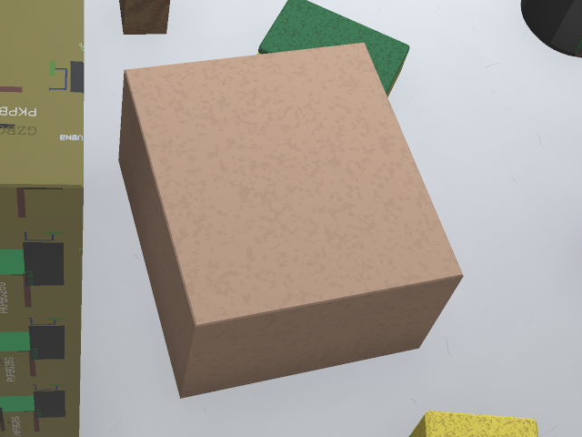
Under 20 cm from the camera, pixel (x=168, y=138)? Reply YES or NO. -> NO
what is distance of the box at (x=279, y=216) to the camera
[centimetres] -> 56.5 cm
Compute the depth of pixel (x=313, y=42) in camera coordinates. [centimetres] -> 72.1 cm
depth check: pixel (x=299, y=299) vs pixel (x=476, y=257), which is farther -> Pixel (x=476, y=257)
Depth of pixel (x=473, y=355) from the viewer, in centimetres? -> 64.3 cm
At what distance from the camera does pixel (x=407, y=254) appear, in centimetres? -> 56.6 cm
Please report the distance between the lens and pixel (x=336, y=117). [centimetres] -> 60.9 cm
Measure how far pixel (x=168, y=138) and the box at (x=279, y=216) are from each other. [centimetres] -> 7.5 cm
